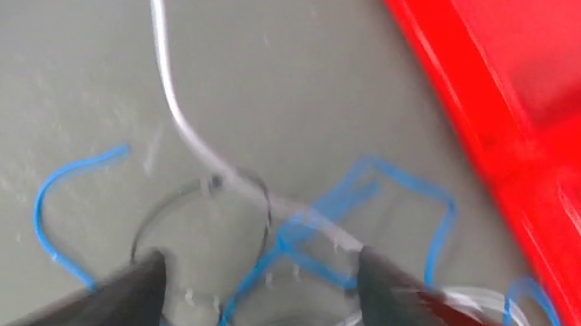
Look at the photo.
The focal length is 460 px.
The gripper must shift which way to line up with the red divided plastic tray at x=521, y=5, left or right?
Relative to the end effector, the red divided plastic tray at x=521, y=5 falls on the right.
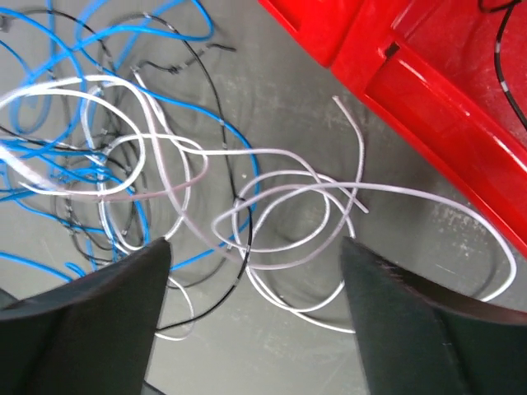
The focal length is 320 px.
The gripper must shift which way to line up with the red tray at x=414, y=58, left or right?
Relative to the end effector, the red tray at x=414, y=58 falls on the right.
